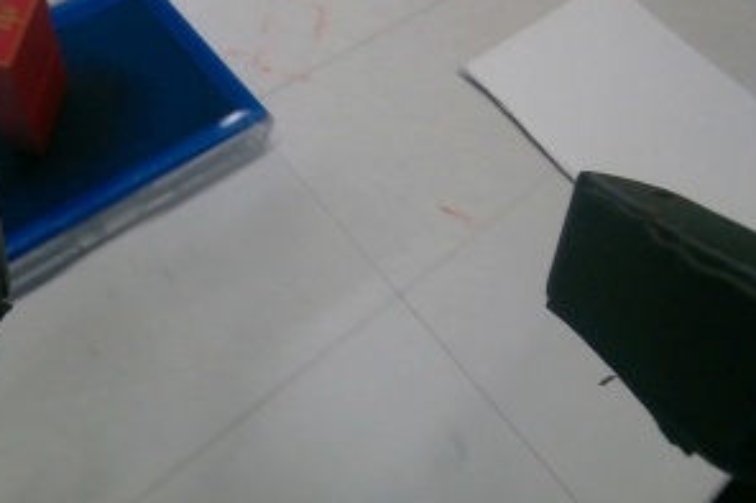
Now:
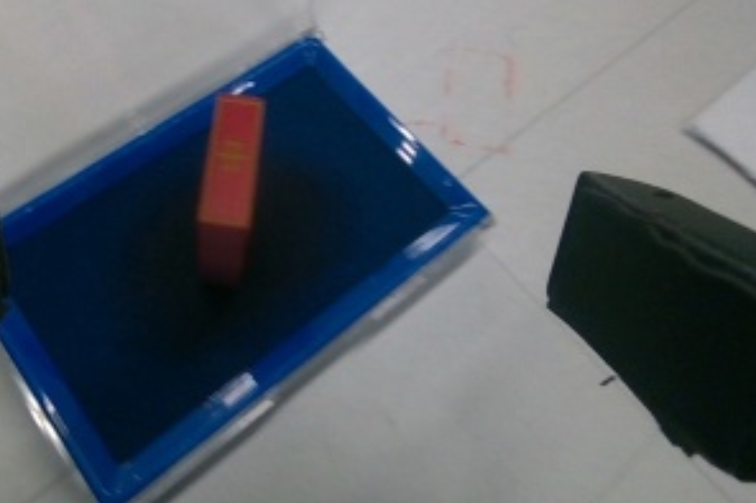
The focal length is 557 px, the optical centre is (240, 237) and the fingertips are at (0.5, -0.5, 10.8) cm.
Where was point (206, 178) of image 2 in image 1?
out of view
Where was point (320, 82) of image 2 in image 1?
[144, 10]
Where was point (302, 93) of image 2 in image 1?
[127, 16]
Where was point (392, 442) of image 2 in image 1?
[168, 292]
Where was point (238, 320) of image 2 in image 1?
[40, 180]
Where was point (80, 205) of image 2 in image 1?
out of view
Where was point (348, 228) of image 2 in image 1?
[146, 117]
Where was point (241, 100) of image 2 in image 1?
out of view
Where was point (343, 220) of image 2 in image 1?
[143, 112]
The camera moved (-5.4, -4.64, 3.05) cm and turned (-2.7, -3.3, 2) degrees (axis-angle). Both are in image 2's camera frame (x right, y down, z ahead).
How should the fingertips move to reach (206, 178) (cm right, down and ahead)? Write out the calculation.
Same point in image 1: out of view, so can't triangulate
Depth by eye ≈ 11.9 cm
Right of the camera = (x - centre x) * depth / focal length = (206 - 240) * 11.9 / 557 = -0.7 cm
Down from the camera = (y - centre y) * depth / focal length = (178 - 237) * 11.9 / 557 = -1.3 cm
Offset = (right, down, depth) - fingertips = (-0.7, -1.3, 11.9) - (0.5, -0.5, 10.8) = (-1.2, -0.8, 1.1) cm
Would the fingertips close on that exact spot? maybe
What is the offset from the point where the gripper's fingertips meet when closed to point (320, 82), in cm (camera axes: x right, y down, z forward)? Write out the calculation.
Same point in image 1: (144, 10)
Lens distortion: small
Corrected for the turn = (144, 10) rotated by (2.7, 3.3, -2) degrees = (167, -16)
Shift in x = 167 - 320 = -153 px
Pixels from centre = 167 - 240 = -73 px
Depth = (focal length * move right - pixels from centre * move ahead) / shift = (557 * (-5.4) - (-73) * 3.05) / (-153) = (-3007.8 - (-222.65)) / (-153) = -2785.15 / (-153) = 18.2 cm
Right of the camera = (x - centre x) * depth / focal length = (320 - 240) * 18.2 / 557 = 2.6 cm
Down from the camera = (y - centre y) * depth / focal length = (82 - 237) * 18.2 / 557 = -5.1 cm
Offset = (right, down, depth) - fingertips = (2.6, -5.1, 18.2) - (0.5, -0.5, 10.8) = (2.1, -4.6, 7.4) cm
Would the fingertips close on that exact spot? no
